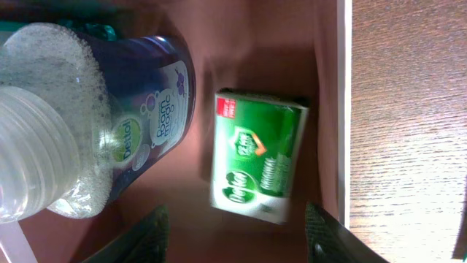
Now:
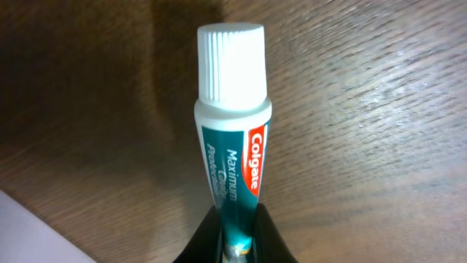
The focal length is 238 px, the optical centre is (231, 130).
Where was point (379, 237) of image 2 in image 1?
out of view
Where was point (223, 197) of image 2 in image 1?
moved
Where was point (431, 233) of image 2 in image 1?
out of view
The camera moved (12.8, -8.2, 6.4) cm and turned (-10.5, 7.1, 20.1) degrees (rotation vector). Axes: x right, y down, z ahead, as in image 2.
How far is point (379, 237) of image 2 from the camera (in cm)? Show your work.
In image 1: out of view, so can't triangulate
Depth ≈ 12.7 cm
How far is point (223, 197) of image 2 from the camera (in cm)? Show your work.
In image 1: it moved, so can't triangulate
Depth ≈ 7.1 cm
